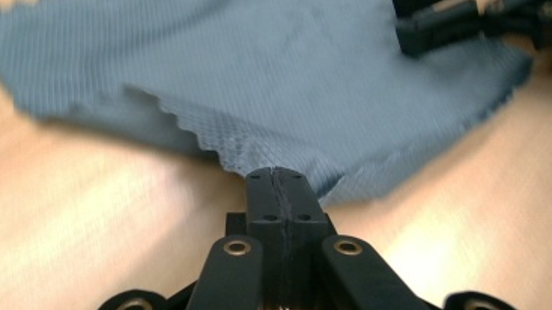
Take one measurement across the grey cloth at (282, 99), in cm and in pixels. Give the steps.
Real size ≈ 28.4 cm
Opposite edges: (14, 99), (507, 99)
Size in the image = 507 − 14 = 493 px
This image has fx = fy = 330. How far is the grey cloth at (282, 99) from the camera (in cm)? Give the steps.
Depth = focal length × real size ÷ size in the image = 330 × 28.4 ÷ 493 = 19.0 cm
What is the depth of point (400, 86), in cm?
19.7
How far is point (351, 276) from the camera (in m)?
0.063
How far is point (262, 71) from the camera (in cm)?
19.1
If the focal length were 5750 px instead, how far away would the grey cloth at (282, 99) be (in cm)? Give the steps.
Depth = focal length × real size ÷ size in the image = 5750 × 28.4 ÷ 493 = 331.2 cm
